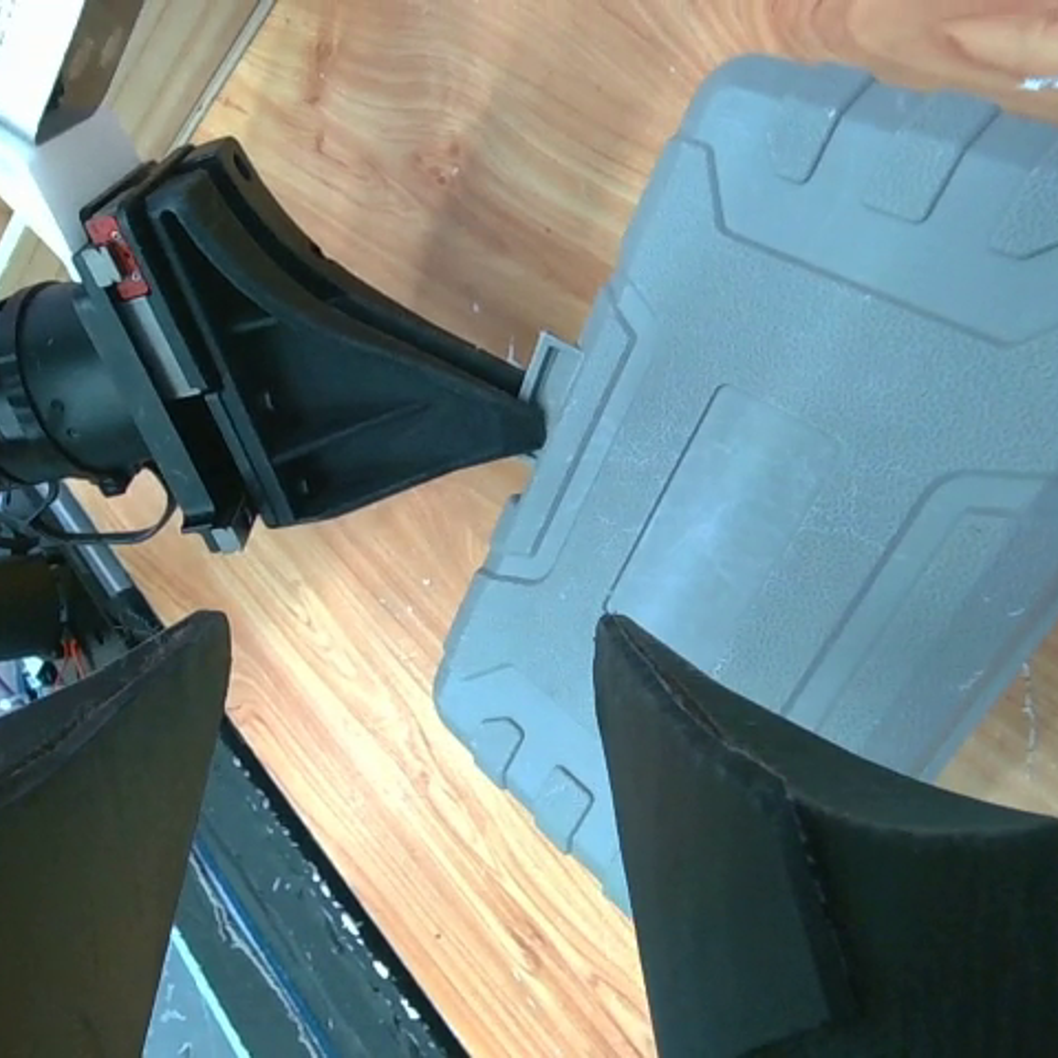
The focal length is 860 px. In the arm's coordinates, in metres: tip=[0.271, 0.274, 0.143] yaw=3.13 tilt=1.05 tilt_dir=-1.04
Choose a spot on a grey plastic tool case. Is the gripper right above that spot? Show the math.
Grey plastic tool case: at (845, 457)
Where the gripper would land: (647, 597)
Error right in the picture ≈ 0.046 m
Error up in the picture ≈ 0.033 m
Picture right, in the arm's axes = (cos(yaw), sin(yaw)) = (cos(3.13), sin(3.13)) = (-1.000, 0.012)
Picture up, in the arm's axes = (-sin(yaw), cos(yaw)) = (-0.012, -1.000)
Move = error right × picture right + error up × picture up = 0.046 × (-1.000, 0.012) + 0.033 × (-0.012, -1.000) = (-0.046, -0.032) m
New position = tip + move = (0.271, 0.274) + (-0.046, -0.032) = (0.225, 0.242) m
Length of the move = √((-0.046)² + (-0.032)²) = 0.056 m
Lined up (within 0.02 m)? 0.056 ≥ 0.02, so no
